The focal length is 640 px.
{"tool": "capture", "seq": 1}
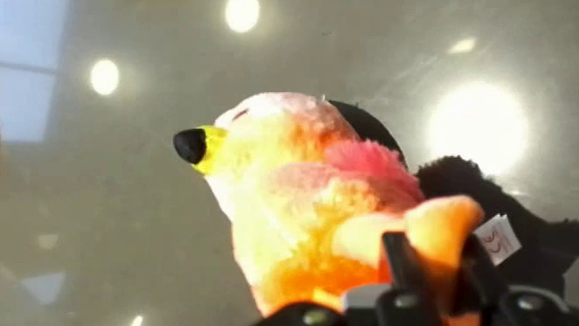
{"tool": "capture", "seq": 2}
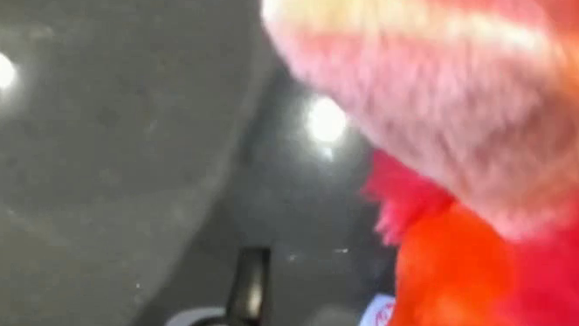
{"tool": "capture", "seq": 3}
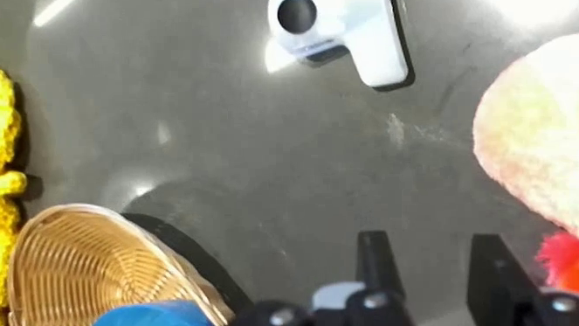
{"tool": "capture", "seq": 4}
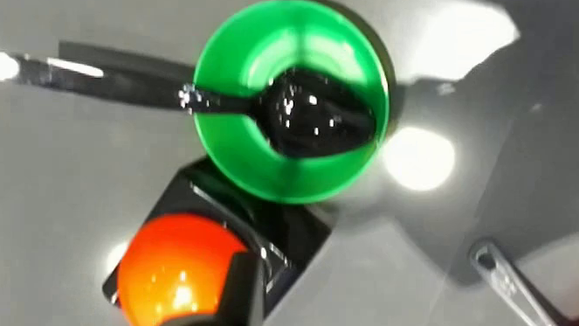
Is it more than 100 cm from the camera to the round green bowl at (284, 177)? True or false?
false
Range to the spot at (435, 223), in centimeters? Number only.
42.9
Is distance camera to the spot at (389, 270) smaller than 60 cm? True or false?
true
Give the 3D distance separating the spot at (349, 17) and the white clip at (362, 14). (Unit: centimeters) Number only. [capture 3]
0.7
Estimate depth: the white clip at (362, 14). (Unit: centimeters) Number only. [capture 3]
35.7
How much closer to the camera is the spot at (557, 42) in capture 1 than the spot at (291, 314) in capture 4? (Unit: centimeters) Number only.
17.1
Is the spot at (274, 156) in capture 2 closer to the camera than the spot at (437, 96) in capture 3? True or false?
true
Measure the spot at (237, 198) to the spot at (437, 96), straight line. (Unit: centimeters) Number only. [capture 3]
14.9
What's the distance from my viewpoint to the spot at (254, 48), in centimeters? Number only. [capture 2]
19.1
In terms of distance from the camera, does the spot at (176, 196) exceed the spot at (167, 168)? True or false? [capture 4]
false
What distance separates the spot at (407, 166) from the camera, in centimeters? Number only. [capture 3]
37.4
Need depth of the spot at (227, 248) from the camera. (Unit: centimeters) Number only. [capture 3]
43.7
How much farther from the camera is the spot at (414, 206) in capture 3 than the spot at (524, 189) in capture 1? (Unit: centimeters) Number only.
5.7
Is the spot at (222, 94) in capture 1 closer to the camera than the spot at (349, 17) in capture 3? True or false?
false
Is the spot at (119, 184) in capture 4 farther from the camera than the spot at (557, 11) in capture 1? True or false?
true
